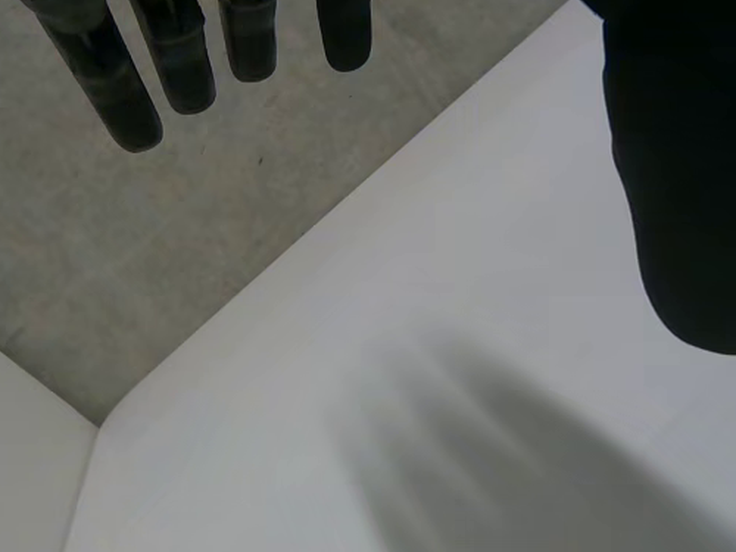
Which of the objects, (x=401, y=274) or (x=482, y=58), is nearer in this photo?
(x=401, y=274)

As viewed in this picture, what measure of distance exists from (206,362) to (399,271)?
0.244m

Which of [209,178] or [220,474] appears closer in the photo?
[220,474]

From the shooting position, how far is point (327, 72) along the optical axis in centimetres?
66.6

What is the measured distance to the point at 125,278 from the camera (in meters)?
0.662

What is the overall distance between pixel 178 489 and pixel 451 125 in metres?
0.466

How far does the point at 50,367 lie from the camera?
0.664 meters

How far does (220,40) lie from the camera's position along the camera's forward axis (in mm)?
622

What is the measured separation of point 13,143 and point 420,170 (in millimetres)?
426

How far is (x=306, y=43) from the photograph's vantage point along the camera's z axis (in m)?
0.651

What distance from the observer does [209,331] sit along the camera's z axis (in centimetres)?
66.1

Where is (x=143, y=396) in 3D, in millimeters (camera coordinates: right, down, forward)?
(-252, 136, 644)

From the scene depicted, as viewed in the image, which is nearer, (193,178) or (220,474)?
(220,474)

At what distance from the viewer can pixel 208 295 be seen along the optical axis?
2.272 ft

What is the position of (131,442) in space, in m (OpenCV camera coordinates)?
(-0.234, 0.165, 0.566)

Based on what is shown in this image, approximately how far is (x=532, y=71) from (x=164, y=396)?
0.522m

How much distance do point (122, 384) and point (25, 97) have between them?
337 mm

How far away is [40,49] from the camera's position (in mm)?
579

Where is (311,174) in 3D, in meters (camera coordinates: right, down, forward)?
(-0.068, -0.121, 0.691)

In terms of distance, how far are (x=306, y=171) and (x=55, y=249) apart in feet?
0.967

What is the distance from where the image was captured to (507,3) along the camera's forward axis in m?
0.705
